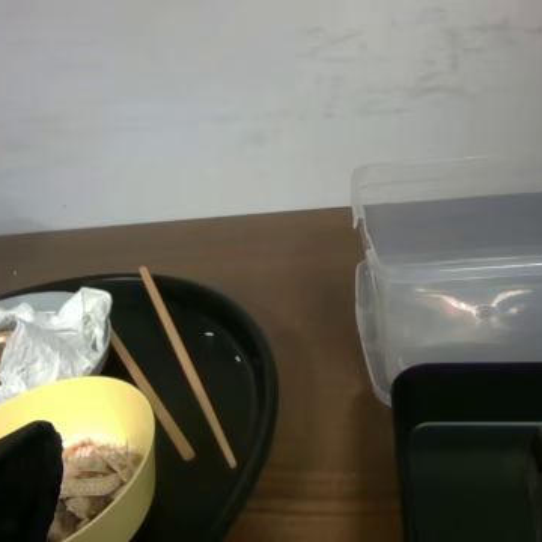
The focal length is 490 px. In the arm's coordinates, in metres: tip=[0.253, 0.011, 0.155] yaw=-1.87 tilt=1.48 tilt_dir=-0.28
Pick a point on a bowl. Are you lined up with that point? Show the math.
Bowl: at (95, 407)
Where the gripper would land, going straight down: below the picture
Gap right in the picture: about -0.137 m
Gap up in the picture: about 0.152 m
Picture right, in the arm's axes = (cos(yaw), sin(yaw)) = (cos(-1.87), sin(-1.87)) = (-0.295, -0.956)
Picture up, in the arm's axes = (-sin(yaw), cos(yaw)) = (0.956, -0.295)
Move = gap right * picture right + gap up * picture up = -0.137 * (-0.295, -0.956) + 0.152 * (0.956, -0.295) = (0.186, 0.086) m
Goal = tip + move = (0.253, 0.011) + (0.186, 0.086) = (0.439, 0.097) m
Length of the move = sqrt(0.186^2 + 0.086^2) = 0.205 m
Lined up (within 0.02 m)? 0.205 >= 0.02, so no
